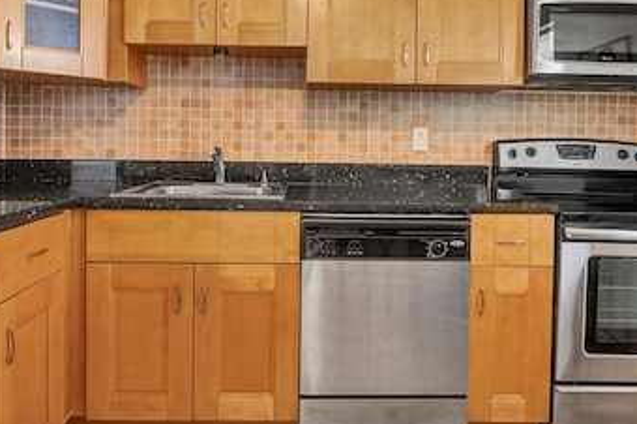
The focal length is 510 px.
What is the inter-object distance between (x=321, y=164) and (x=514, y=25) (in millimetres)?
1059

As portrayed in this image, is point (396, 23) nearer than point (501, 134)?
Yes

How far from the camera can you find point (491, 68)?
2142mm

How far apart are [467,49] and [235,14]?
99cm

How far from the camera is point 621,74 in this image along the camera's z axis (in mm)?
2098

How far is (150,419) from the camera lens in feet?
6.59

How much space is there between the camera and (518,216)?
1955 millimetres

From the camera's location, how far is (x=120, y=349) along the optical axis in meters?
1.96

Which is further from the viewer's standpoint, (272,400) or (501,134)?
(501,134)

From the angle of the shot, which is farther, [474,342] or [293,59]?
[293,59]

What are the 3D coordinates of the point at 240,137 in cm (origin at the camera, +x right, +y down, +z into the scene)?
(-38, -37, 246)

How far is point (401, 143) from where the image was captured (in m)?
2.50

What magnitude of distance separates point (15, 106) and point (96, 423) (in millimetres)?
1498

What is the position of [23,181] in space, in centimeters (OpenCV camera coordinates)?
(-143, -16, 242)

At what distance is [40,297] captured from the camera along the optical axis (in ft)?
5.54

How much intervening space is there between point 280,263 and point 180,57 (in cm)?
117

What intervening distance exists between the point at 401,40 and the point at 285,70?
609 millimetres

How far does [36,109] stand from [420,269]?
1.94 m

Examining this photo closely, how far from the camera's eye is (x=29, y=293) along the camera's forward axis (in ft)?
5.32

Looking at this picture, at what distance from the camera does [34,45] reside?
1875 mm

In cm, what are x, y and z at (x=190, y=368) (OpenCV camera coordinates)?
(-48, 56, 198)
